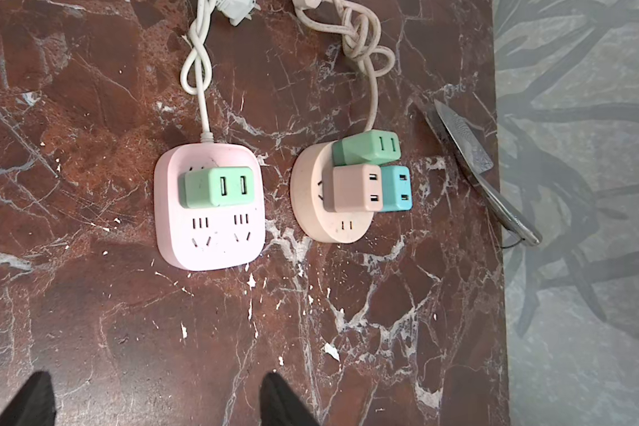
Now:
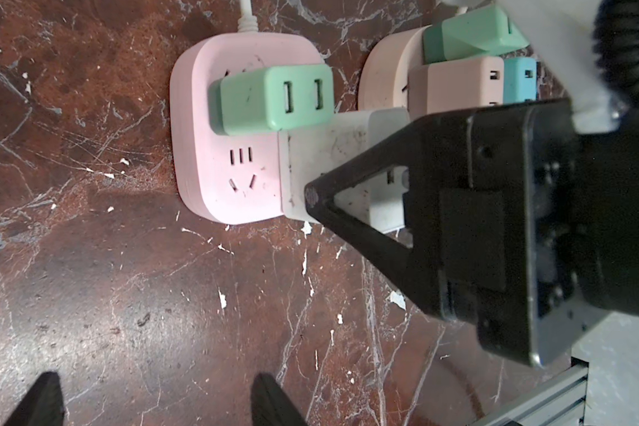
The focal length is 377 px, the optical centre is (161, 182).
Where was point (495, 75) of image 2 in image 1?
[373, 176]
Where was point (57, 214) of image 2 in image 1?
[69, 253]
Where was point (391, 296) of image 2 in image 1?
[325, 347]
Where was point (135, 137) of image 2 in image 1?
[125, 204]
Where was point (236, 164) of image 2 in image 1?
[197, 228]
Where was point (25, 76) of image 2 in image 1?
[57, 161]
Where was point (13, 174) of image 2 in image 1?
[43, 223]
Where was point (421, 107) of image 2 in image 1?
[330, 196]
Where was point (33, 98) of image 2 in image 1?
[61, 175]
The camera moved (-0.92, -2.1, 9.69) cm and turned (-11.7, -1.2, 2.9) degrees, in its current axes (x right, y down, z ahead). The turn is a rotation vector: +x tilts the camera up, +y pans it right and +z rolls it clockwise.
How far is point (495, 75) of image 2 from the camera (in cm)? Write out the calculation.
Same point in image 1: (373, 176)
Lens distortion: small, but non-square pixels can throw off triangulation
Estimated depth ≈ 23.9 cm
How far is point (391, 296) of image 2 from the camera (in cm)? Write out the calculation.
Same point in image 1: (325, 347)
Lens distortion: small, but non-square pixels can throw off triangulation
Estimated depth ≈ 32.7 cm
